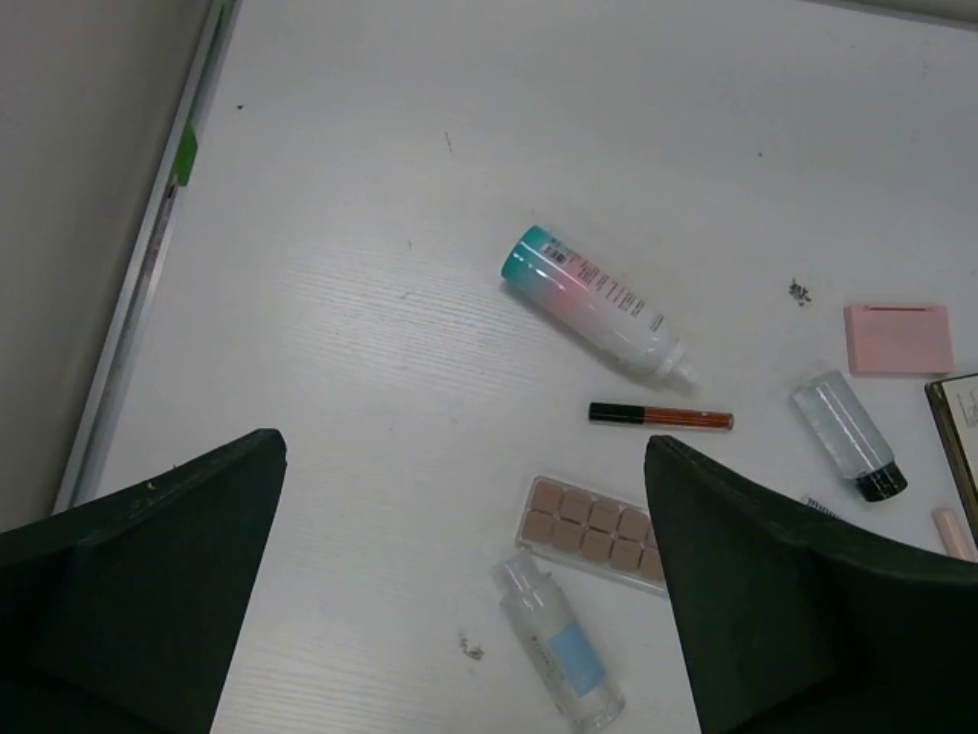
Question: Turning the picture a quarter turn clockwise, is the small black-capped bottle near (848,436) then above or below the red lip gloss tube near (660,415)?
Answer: Below

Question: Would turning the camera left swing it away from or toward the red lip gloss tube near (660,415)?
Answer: Away from

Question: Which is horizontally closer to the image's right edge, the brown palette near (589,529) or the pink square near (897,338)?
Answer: The pink square

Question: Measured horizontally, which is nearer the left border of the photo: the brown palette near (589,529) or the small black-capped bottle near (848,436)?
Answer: The brown palette

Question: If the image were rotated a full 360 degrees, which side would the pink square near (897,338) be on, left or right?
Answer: Right

